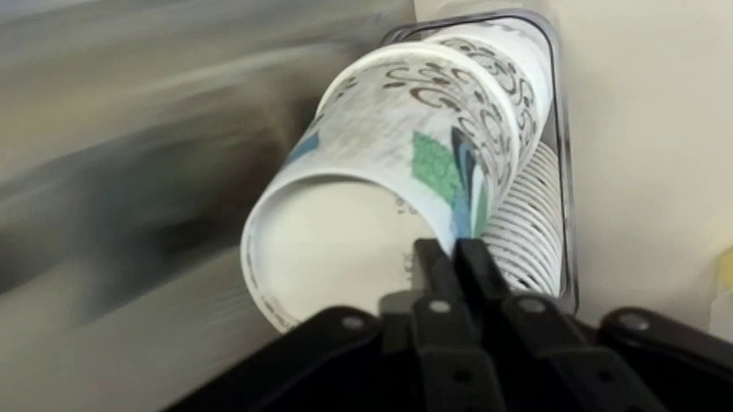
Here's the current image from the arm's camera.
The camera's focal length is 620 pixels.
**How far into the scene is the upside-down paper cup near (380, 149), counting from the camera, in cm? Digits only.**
17.6

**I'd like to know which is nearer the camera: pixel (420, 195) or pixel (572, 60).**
pixel (420, 195)

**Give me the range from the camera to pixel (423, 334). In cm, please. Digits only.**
11.7

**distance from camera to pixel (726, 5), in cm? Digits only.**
40.4

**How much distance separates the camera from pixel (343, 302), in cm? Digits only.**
18.3

